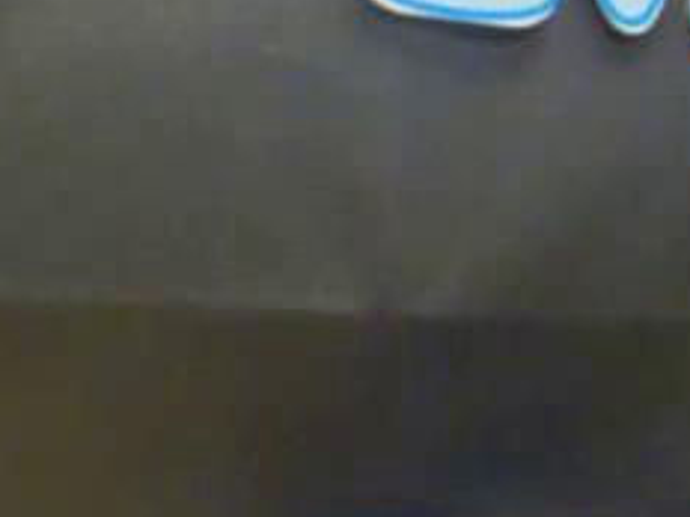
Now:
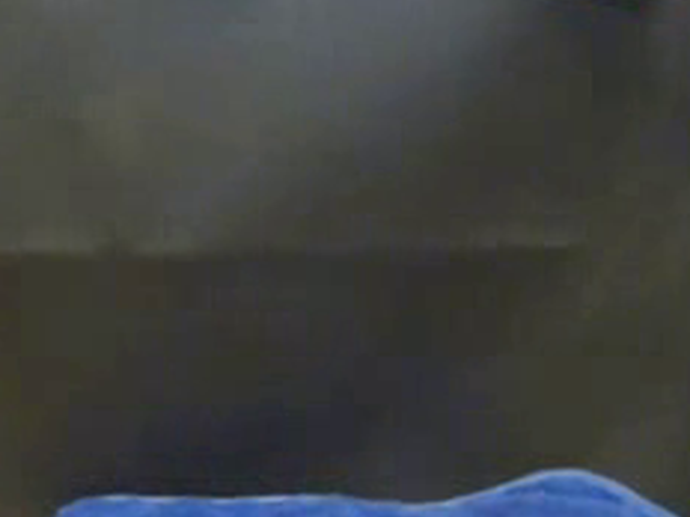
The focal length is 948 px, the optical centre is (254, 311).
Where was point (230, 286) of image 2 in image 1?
[484, 346]
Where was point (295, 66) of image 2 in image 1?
[549, 142]
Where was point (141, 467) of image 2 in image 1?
[379, 515]
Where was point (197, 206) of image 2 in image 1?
[459, 270]
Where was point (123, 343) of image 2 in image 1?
[382, 396]
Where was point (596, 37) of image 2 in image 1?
out of view
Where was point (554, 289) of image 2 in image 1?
out of view
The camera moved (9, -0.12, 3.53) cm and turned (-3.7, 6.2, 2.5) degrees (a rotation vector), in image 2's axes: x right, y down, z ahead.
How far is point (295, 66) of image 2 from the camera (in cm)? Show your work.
Same point in image 1: (549, 142)
Lens distortion: too large to triangulate
Estimated depth ≈ 52.0 cm
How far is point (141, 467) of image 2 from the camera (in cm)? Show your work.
Same point in image 1: (379, 515)
Lens distortion: too large to triangulate
Estimated depth ≈ 54.0 cm
